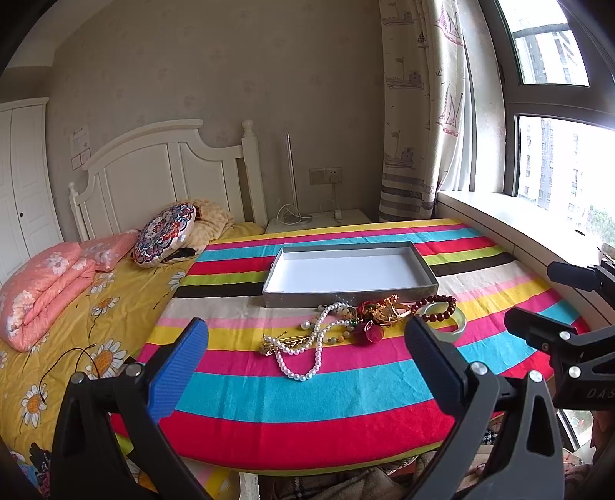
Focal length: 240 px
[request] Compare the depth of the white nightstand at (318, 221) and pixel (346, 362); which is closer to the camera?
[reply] pixel (346, 362)
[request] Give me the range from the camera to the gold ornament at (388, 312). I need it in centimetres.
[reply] 30.8 centimeters
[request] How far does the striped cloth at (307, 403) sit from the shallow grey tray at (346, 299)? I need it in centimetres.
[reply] 17.7 centimeters
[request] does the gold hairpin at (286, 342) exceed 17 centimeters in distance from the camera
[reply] yes
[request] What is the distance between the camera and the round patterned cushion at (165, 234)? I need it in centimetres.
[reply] 86.4 centimeters
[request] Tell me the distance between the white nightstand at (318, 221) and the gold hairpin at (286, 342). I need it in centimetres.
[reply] 91.8 centimeters
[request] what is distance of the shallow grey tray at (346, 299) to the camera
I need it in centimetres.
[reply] 36.2 centimeters
